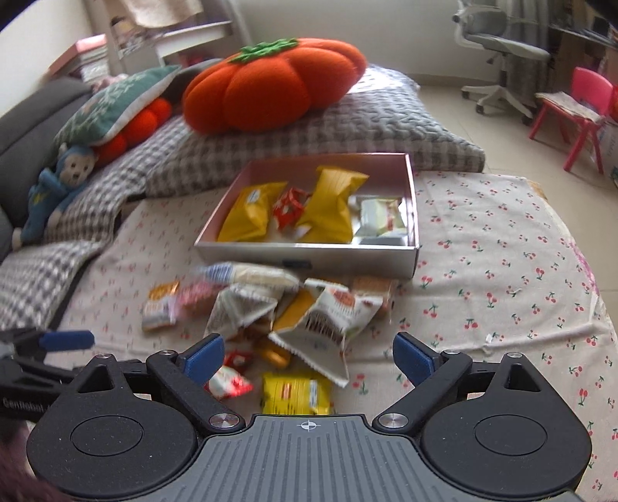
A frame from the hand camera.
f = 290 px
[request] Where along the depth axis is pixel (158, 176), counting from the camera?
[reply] Estimated at 494 mm.
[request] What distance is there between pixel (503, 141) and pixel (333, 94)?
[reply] ~1175 mm
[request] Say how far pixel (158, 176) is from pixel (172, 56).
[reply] Looks like 1505 mm.
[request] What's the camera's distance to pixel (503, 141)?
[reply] Close to 1085 mm.
